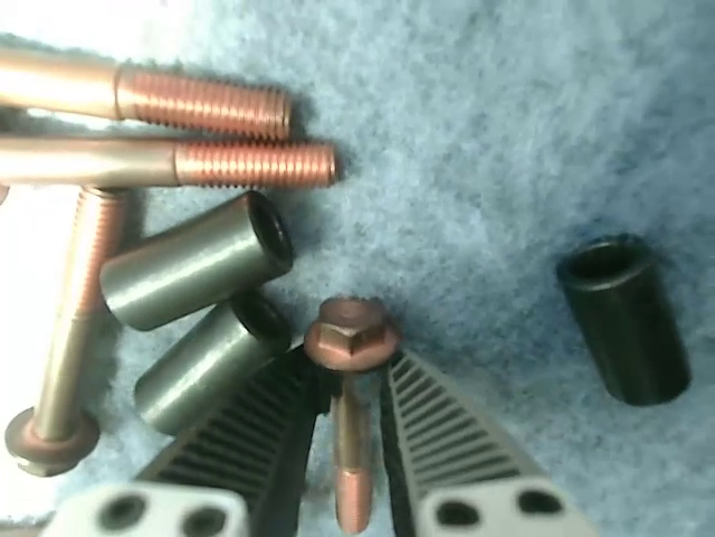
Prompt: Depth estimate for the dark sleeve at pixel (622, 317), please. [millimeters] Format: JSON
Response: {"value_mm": 101}

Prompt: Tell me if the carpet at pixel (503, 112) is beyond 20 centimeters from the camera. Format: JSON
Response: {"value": false}

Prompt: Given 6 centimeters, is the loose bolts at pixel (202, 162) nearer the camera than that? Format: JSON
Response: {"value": false}

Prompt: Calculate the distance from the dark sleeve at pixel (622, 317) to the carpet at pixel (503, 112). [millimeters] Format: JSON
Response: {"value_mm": 47}

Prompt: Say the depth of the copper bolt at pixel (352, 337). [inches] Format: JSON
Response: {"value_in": 4.1}

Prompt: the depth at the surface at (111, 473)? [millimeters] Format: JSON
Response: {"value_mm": 142}

